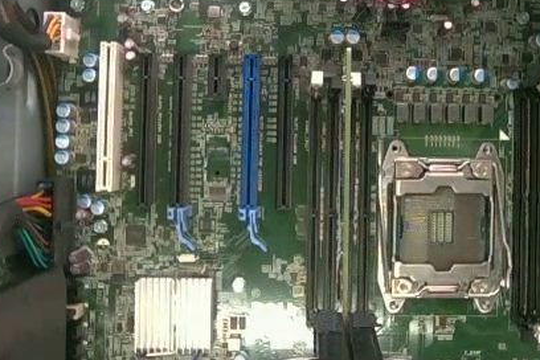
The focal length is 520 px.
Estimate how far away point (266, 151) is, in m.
0.312
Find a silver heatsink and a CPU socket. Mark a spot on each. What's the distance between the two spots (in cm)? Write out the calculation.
Silver heatsink: at (174, 313), depth ≈ 30.0 cm
CPU socket: at (444, 225), depth ≈ 31.2 cm
Difference across the image ≈ 16.6 cm
Depth difference = 31.2 - 30.0 = 1.2 cm
Distance = √(difference across the image² + depth difference²) = √(16.6² + 1.2²) = 16.6 cm
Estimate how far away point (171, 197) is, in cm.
30.2
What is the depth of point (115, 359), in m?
0.305
